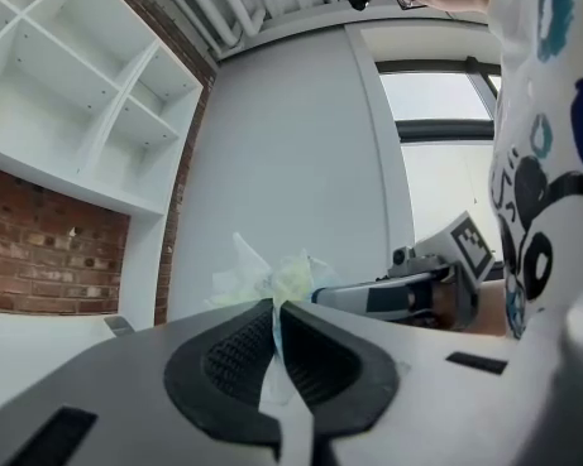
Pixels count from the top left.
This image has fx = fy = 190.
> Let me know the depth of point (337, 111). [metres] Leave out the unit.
0.826
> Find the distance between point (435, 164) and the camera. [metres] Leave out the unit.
0.918
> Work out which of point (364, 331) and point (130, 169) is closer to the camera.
point (364, 331)
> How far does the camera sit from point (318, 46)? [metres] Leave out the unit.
0.946
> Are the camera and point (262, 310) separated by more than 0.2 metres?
No.
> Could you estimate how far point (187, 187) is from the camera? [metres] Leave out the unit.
1.003
